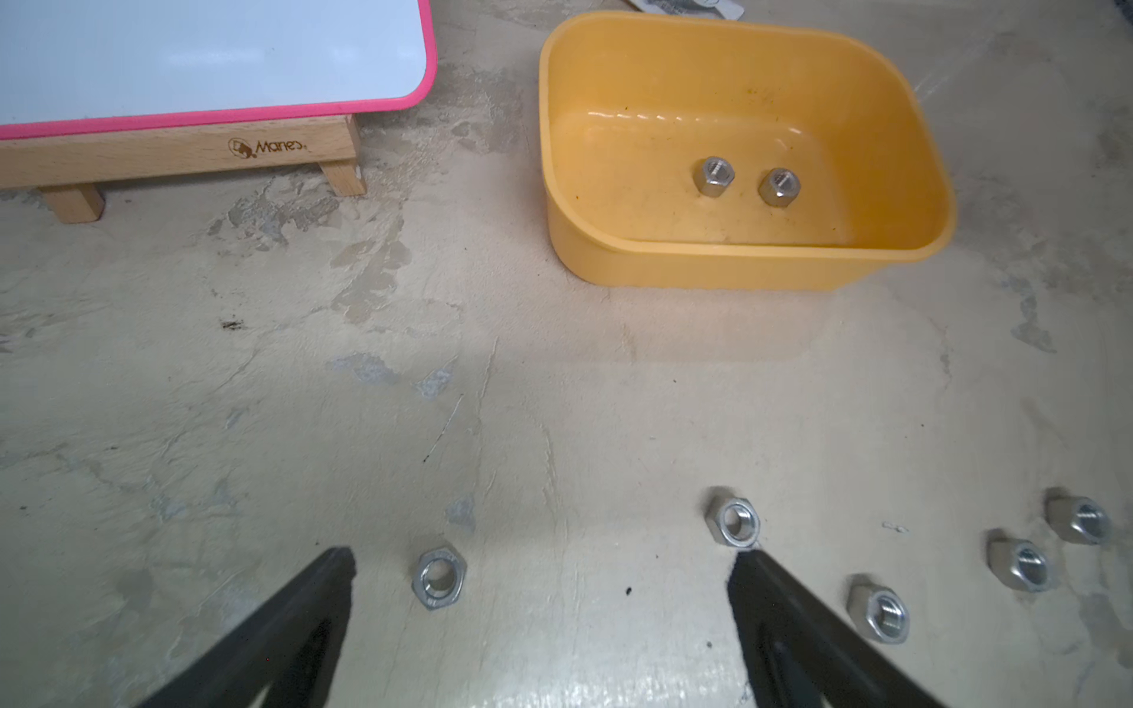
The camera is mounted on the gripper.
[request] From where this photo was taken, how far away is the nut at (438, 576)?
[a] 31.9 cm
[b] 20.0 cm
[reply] b
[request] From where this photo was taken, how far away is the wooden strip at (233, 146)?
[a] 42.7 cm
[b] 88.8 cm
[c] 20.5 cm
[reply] c
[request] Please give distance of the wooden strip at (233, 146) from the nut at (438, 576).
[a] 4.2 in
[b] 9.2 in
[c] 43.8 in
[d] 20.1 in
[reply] b
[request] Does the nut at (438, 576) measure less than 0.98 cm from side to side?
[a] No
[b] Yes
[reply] a
